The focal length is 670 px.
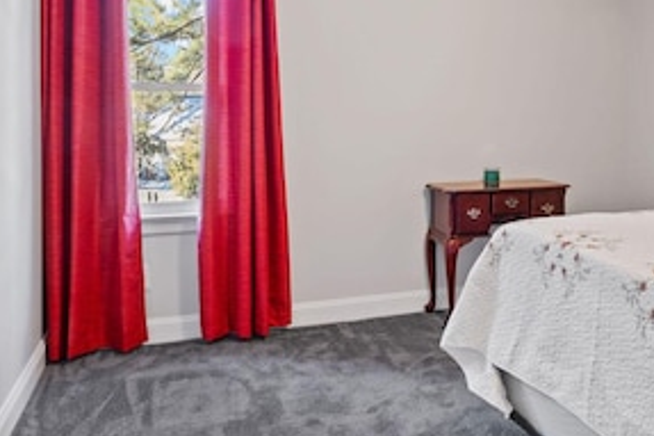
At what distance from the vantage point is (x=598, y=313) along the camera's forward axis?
1.70m

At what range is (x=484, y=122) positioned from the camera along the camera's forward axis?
396cm

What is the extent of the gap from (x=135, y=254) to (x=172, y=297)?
35 centimetres

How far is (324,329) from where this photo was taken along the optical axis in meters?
3.76

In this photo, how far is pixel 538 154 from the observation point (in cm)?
409

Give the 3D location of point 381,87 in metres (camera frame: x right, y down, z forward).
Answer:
(0.32, -0.75, 3.78)

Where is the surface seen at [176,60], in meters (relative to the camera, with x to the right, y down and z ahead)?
(-0.79, -0.85, 3.65)

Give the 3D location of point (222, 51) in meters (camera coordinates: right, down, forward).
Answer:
(-0.52, -0.85, 3.42)

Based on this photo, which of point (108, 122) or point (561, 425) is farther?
point (108, 122)

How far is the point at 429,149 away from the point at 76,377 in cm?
210

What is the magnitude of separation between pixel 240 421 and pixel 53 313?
1193 mm

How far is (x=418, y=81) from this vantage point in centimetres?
382

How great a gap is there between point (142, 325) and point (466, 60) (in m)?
2.26

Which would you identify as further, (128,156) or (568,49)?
(568,49)

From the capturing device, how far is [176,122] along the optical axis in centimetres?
373

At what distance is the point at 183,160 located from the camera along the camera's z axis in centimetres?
377

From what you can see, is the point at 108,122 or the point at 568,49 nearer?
the point at 108,122

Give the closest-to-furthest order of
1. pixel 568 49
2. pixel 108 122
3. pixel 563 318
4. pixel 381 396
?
pixel 563 318 → pixel 381 396 → pixel 108 122 → pixel 568 49

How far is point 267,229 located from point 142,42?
1.18 metres

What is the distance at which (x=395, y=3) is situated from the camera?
3.73m

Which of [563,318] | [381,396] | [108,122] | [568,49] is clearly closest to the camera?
[563,318]

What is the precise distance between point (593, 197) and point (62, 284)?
307cm

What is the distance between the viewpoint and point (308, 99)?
12.1ft
